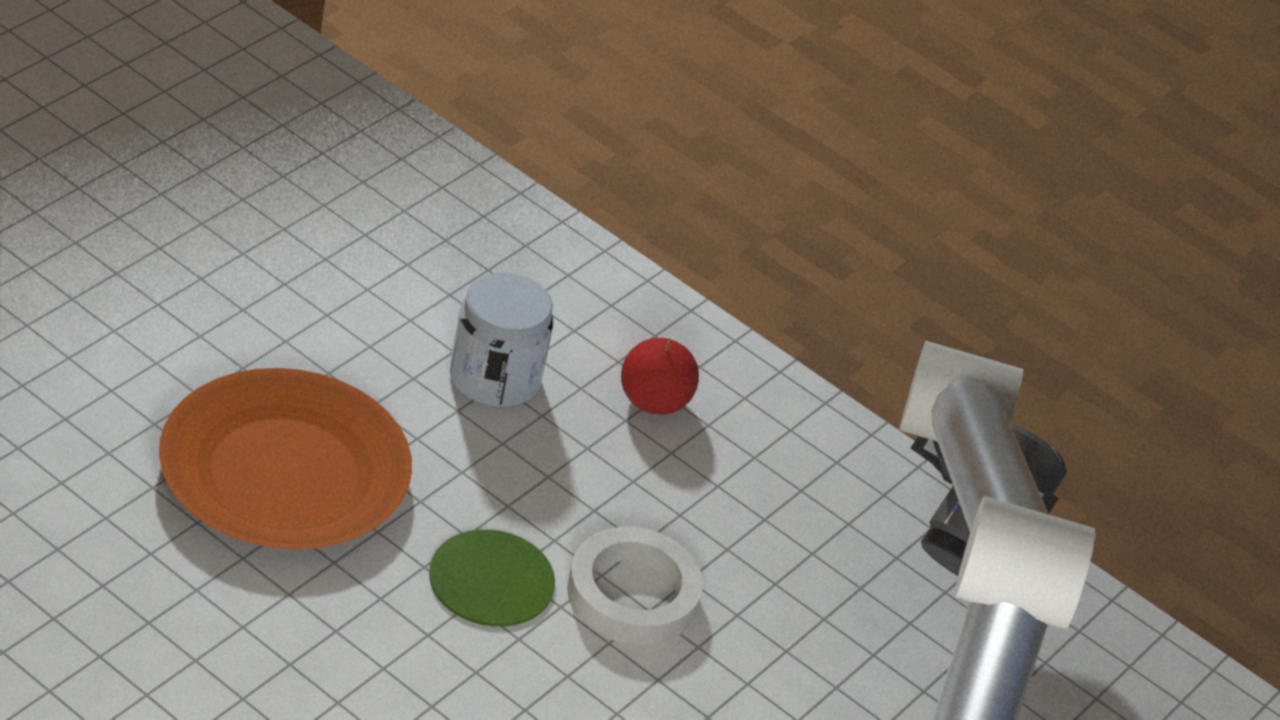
Tell me how far it is between pixel (473, 311) and the jar located at (502, 339).
Answer:
0.1 ft
What's the distance from my viewpoint to the jar located at (502, 339)?
Answer:
8.7 ft
What's the z-distance of pixel (998, 313) from the camera?
Answer:
13.2 ft
